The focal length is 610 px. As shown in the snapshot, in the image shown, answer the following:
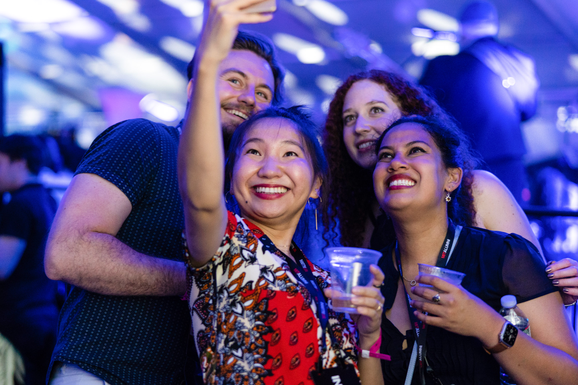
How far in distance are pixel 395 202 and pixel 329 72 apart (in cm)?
1079

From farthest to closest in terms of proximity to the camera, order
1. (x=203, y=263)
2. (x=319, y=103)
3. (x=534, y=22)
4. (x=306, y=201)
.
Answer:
(x=319, y=103) → (x=534, y=22) → (x=306, y=201) → (x=203, y=263)

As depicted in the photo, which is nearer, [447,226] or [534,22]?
[447,226]

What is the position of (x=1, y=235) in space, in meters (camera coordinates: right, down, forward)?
(-2.01, 0.30, 4.34)

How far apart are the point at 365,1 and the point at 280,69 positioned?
7128 mm

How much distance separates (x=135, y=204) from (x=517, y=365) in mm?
1283

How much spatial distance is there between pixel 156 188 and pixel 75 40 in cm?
1233

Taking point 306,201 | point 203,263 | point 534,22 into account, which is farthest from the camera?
point 534,22

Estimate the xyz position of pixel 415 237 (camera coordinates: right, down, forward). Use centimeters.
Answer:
(44, 16, 212)

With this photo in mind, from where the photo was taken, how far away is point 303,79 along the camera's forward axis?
12.9m

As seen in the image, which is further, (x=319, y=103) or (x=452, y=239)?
(x=319, y=103)

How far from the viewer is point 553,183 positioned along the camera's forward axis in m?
9.90

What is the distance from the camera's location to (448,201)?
7.71 feet

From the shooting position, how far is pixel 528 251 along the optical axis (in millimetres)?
2022

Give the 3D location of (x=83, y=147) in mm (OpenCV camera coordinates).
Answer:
(-4482, -983, 13461)

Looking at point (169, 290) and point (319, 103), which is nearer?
point (169, 290)

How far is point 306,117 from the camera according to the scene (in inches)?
81.3

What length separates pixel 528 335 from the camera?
6.02 ft

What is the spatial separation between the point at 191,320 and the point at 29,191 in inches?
119

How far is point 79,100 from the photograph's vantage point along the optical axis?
1618 cm

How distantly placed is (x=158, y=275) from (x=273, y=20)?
9.45m

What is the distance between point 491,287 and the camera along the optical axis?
1976mm

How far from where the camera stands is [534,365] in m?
1.80
